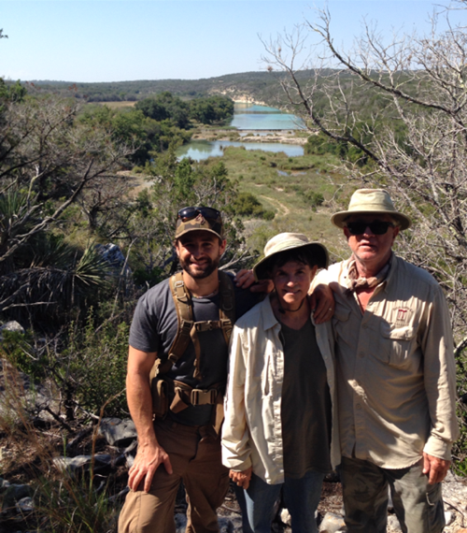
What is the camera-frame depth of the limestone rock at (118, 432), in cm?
349.0
